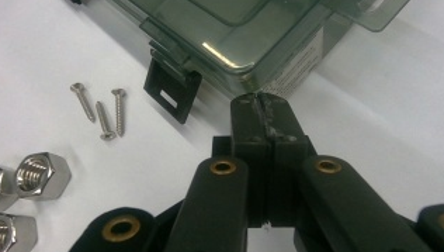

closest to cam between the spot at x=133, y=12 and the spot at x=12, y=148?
spot at x=133, y=12
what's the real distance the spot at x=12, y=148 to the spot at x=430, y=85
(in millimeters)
205
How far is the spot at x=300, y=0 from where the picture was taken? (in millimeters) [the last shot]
99
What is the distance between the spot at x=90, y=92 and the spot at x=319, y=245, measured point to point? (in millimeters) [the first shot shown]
142
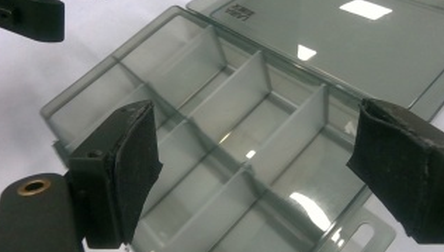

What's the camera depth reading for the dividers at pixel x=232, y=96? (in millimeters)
194
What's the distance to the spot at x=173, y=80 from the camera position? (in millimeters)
220
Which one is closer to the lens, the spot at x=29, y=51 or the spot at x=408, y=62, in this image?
spot at x=408, y=62
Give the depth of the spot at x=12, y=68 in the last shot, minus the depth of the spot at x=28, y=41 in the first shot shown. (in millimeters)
149
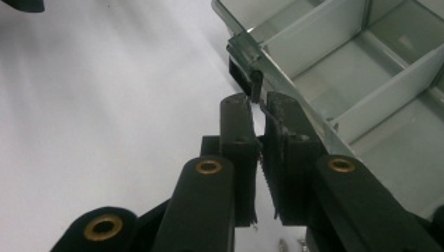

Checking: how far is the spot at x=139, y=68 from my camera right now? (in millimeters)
211
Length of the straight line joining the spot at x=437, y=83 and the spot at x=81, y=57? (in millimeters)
231
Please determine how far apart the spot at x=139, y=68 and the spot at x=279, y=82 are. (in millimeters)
113
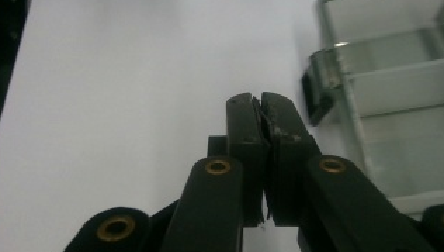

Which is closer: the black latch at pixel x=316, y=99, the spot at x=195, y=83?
black latch at pixel x=316, y=99
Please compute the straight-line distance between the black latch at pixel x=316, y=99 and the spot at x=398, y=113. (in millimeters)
46
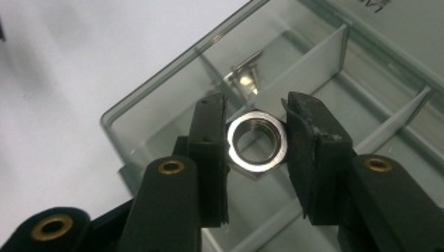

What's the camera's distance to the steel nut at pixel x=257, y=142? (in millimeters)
179
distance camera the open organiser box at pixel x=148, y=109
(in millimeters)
178
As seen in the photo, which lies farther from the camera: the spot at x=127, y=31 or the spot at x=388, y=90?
spot at x=127, y=31
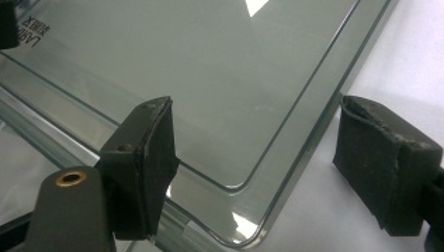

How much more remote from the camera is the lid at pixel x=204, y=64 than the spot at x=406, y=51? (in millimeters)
30
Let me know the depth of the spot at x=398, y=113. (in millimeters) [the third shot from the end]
147
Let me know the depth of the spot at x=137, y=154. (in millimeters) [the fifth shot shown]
198
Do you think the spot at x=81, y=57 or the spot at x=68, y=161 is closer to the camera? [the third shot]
spot at x=68, y=161
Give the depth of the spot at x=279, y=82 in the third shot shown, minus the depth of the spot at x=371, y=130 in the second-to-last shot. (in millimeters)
-29
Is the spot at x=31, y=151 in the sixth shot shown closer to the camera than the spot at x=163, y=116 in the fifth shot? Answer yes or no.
Yes.
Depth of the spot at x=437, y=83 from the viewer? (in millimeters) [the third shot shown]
144
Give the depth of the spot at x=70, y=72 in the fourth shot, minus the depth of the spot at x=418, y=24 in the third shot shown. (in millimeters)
83
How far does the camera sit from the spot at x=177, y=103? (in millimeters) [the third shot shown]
190
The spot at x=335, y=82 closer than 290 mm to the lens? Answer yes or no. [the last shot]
Yes.
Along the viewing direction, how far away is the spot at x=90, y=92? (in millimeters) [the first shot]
167
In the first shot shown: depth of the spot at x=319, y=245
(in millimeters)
69
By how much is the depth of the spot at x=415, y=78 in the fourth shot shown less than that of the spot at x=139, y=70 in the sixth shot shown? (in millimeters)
33
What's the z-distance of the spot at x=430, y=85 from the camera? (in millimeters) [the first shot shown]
121
